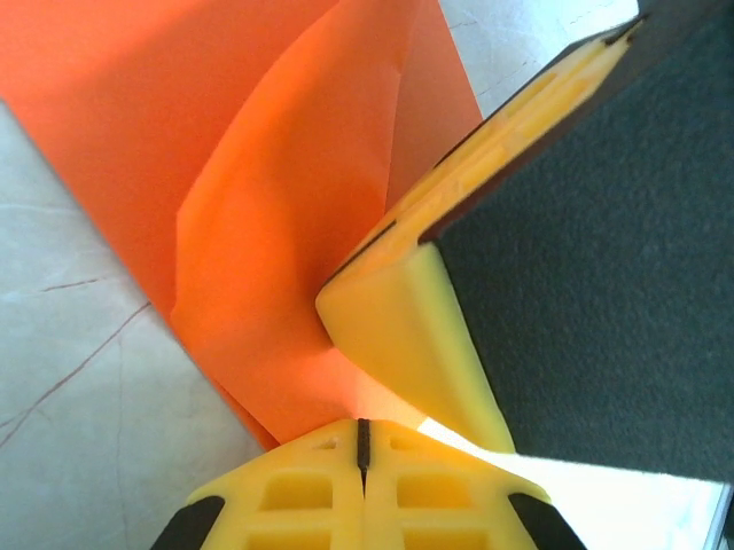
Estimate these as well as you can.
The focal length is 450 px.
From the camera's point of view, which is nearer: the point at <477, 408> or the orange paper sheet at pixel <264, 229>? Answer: point at <477, 408>
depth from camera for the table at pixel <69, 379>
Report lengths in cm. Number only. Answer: 6.5
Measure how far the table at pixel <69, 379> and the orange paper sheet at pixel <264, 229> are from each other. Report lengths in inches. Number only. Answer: 1.5
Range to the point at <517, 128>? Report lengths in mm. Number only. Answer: 63
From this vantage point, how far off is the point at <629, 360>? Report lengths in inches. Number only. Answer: 2.1
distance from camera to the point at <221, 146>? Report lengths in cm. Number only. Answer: 7.8
